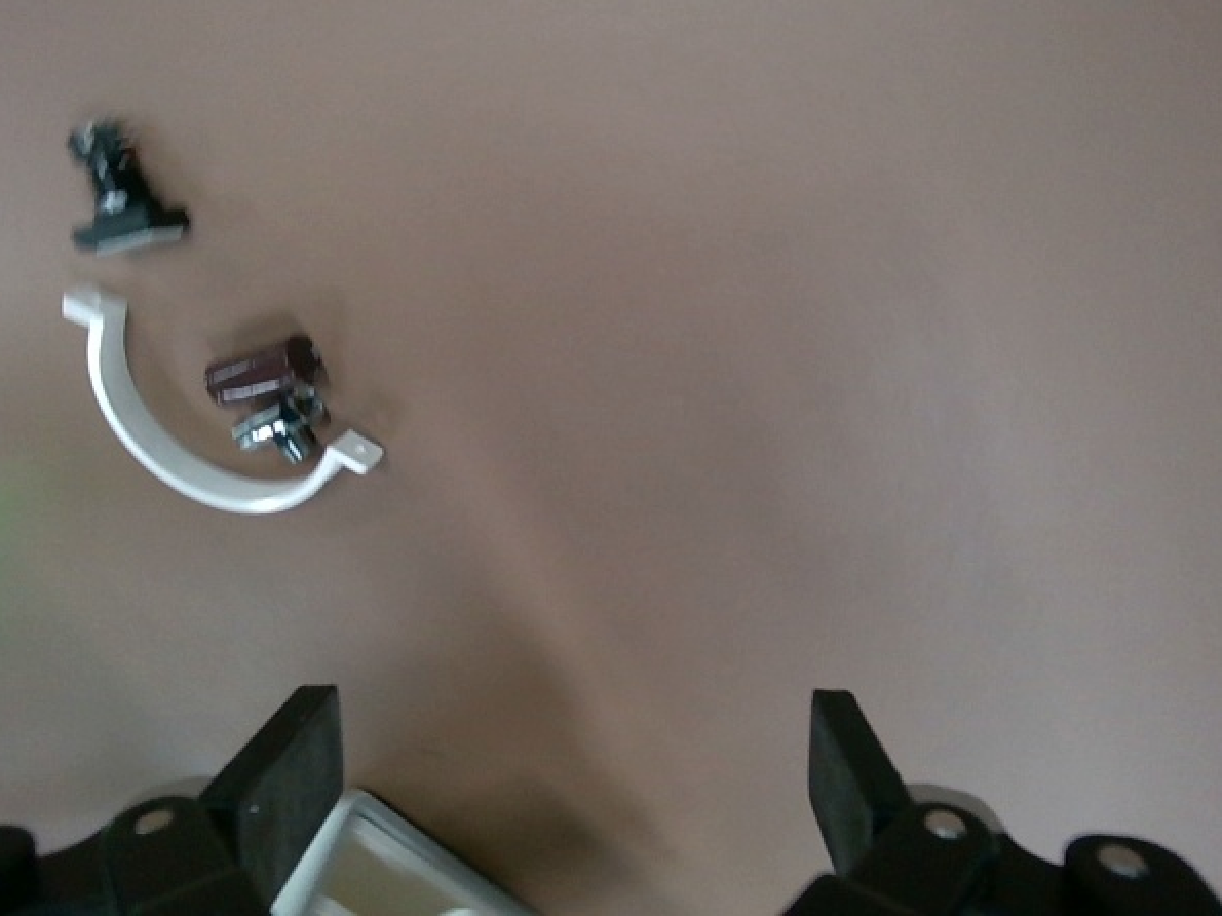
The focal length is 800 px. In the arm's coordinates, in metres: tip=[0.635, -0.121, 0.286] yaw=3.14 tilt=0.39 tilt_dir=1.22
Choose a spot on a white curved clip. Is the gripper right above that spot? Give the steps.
White curved clip: at (91, 309)
Where the gripper would land: (678, 309)
Offset right in the picture ≈ -0.341 m
Offset up in the picture ≈ -0.002 m
Picture right, in the arm's axes = (cos(yaw), sin(yaw)) = (cos(3.14), sin(3.14)) = (-1.000, 0.002)
Picture up, in the arm's axes = (-sin(yaw), cos(yaw)) = (-0.002, -1.000)
Move = offset right × picture right + offset up × picture up = -0.341 × (-1.000, 0.002) + (-0.002) × (-0.002, -1.000) = (0.341, 0.001) m
New position = tip + move = (0.635, -0.121) + (0.341, 0.001) = (0.976, -0.120) m
Distance to move = √(0.341² + 0.001²) = 0.341 m
Lined up (within 0.02 m)? 0.341 ≥ 0.02, so no
